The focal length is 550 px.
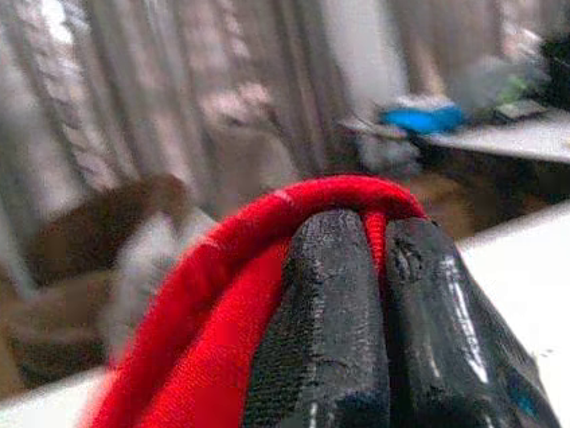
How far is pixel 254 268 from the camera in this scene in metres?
0.098

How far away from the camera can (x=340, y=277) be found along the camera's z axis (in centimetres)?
7.0

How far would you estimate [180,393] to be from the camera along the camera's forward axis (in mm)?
85

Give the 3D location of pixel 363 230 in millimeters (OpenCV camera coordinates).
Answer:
(13, 3, 87)

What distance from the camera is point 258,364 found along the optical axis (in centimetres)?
6.5

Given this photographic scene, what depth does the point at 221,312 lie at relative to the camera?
3.67 inches

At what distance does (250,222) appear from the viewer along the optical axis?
9.9 centimetres

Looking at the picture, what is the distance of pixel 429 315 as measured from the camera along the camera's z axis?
65 mm

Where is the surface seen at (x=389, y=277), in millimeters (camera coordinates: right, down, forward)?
(15, 9, 77)

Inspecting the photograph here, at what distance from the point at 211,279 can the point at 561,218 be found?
0.843m

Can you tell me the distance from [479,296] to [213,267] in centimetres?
4.7

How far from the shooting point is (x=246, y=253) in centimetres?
9.9

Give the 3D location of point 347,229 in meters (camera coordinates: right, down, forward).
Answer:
(0.010, 0.002, 0.084)

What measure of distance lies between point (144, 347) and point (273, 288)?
2.6 centimetres

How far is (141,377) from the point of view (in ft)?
0.319
